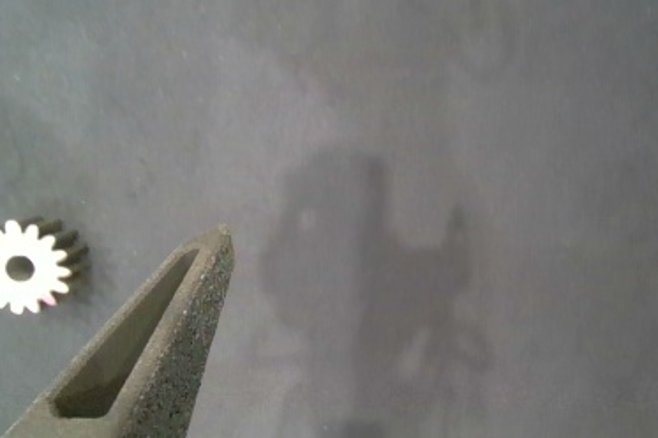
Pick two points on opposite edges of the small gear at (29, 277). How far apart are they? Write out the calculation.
Real size ≈ 5.0 cm
Opposite edges: (24, 220), (33, 312)
Size in the image = √((33 - 24)² + (312 - 220)²) = 92 px
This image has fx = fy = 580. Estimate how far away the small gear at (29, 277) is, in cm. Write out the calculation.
Distance from the camera = focal length × real size / size in the image = 580 × 5.0 / 92 = 31.5 cm
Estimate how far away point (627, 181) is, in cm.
37.2
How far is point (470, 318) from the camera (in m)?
0.379
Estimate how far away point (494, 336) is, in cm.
38.3
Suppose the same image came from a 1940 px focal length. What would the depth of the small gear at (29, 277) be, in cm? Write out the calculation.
Distance from the camera = focal length × real size / size in the image = 1940 × 5.0 / 92 = 105.4 cm
